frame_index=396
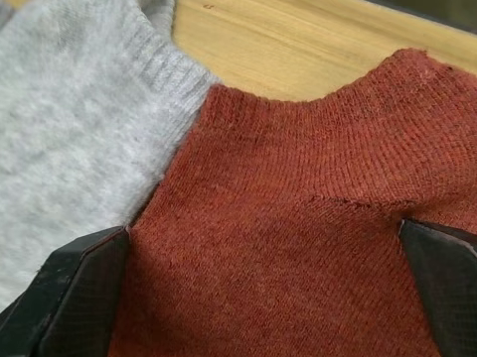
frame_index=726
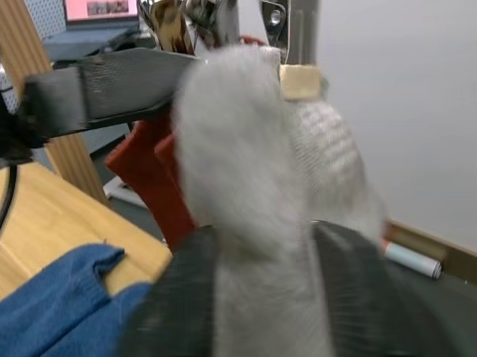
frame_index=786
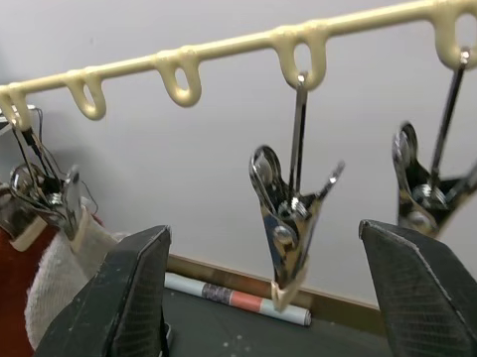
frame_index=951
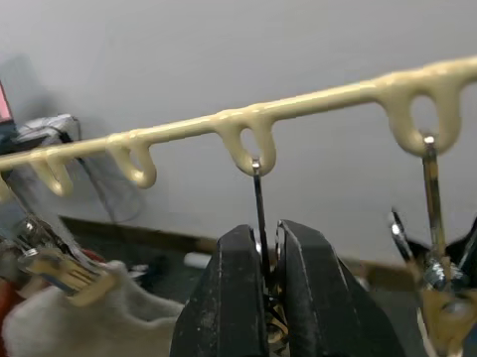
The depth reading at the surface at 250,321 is 0.064 m.
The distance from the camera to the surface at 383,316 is 0.067 m.
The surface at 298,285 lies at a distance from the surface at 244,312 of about 0.016 m.
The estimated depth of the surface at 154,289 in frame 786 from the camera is 0.084 m.
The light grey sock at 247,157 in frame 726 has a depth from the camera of 0.099 m.
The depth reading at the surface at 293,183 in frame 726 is 0.104 m.
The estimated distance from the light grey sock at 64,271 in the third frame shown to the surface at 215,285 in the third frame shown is 1.148 m.
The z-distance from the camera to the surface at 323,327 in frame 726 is 0.088 m.
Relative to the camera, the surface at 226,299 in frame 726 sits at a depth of 0.093 m.
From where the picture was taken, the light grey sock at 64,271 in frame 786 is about 0.177 m away.
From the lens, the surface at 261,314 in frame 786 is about 1.197 m away.
